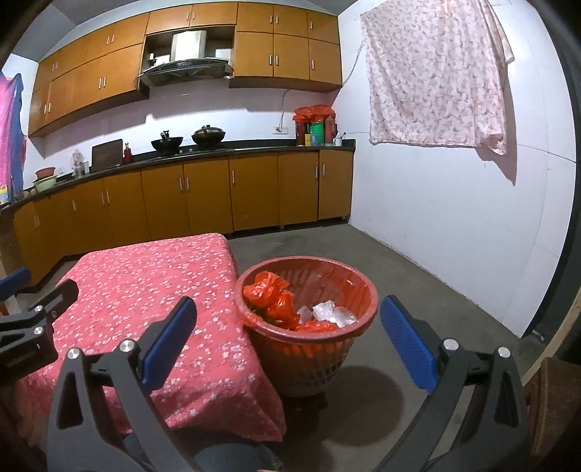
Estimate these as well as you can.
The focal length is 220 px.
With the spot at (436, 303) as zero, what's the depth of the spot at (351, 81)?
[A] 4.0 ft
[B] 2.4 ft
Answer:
B
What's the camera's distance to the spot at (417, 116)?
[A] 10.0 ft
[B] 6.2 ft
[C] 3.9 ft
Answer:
C
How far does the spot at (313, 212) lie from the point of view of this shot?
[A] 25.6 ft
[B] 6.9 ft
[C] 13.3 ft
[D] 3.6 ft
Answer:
B
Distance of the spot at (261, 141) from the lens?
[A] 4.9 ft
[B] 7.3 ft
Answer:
B
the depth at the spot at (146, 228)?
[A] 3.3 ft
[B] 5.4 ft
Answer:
B
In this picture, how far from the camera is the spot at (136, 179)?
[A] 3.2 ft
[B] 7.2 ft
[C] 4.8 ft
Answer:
C
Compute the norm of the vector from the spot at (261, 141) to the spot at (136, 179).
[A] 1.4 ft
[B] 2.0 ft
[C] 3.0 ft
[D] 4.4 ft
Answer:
D
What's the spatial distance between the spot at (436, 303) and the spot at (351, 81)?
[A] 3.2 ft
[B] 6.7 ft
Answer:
B
